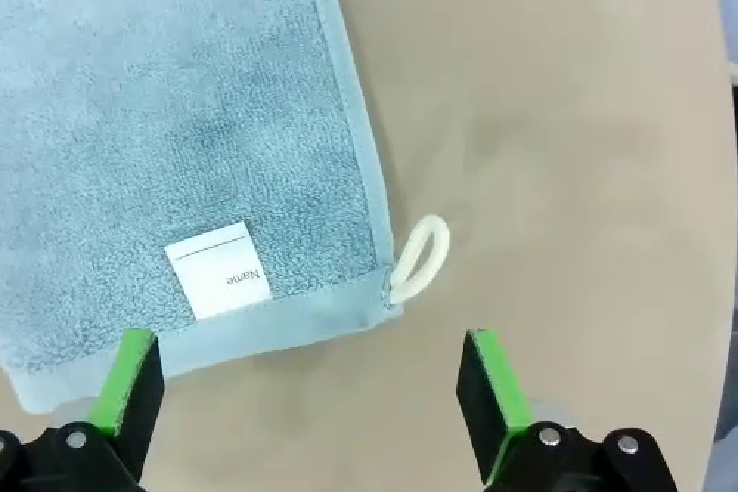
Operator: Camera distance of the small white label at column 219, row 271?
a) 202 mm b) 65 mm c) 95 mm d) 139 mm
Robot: a
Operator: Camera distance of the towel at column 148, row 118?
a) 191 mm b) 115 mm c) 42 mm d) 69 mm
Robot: a
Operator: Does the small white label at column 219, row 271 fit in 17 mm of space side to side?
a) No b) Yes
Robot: a
